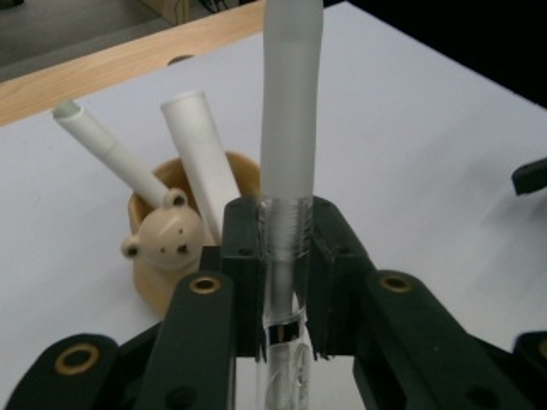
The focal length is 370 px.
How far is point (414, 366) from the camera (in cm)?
5.2
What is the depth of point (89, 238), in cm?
26.0
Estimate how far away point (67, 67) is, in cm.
41.6
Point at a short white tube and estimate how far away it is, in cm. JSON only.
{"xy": [185, 110], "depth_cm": 18.4}
